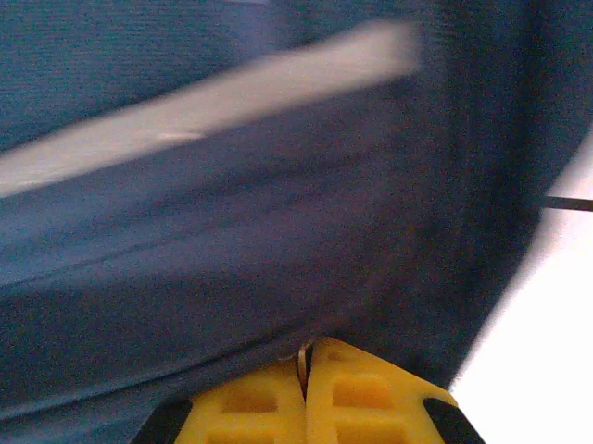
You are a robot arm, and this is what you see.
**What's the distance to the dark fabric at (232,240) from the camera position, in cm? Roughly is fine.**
7 cm

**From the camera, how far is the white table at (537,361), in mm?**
134 mm

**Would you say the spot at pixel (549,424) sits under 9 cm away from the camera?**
No

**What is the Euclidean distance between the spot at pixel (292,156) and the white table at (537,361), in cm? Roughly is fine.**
12 cm

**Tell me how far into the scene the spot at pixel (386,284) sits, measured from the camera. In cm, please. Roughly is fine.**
9 cm

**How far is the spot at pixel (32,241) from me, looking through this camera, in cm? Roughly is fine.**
7 cm

